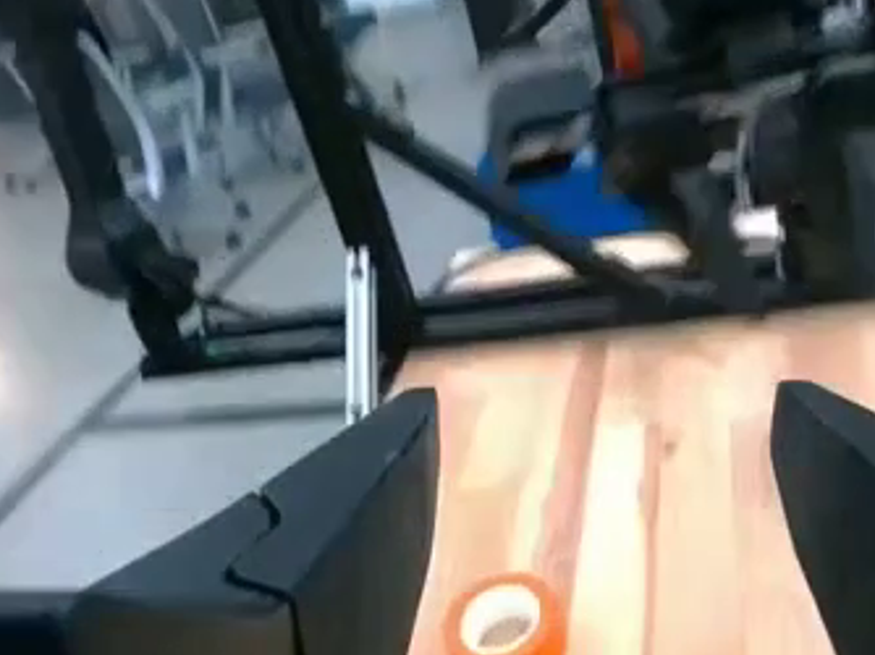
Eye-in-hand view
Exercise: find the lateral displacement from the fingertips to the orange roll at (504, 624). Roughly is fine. 2 cm to the left
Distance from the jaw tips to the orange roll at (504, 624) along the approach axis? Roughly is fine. 26 cm
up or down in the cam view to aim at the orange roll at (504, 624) down
